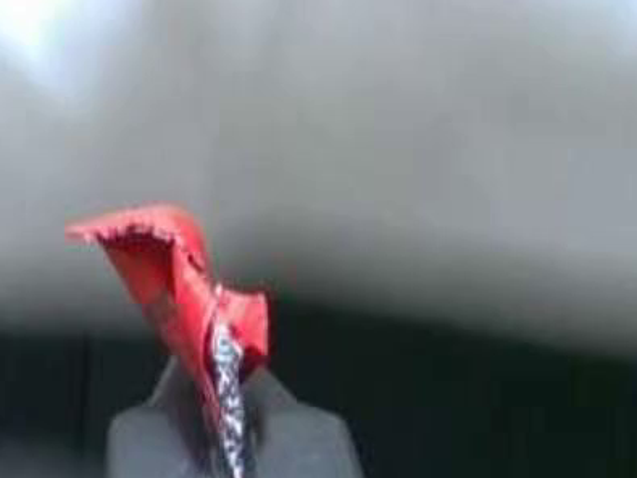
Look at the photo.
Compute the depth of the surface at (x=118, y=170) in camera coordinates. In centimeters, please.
I'd say 24.5 centimeters.

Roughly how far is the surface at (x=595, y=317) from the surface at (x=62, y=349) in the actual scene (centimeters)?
18.4 centimeters

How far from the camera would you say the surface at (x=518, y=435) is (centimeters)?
Close to 27.6 centimeters.

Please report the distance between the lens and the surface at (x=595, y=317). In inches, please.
Around 10.6 inches.

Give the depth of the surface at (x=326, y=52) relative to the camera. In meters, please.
The surface at (x=326, y=52) sits about 0.241 meters away.

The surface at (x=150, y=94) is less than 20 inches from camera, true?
yes

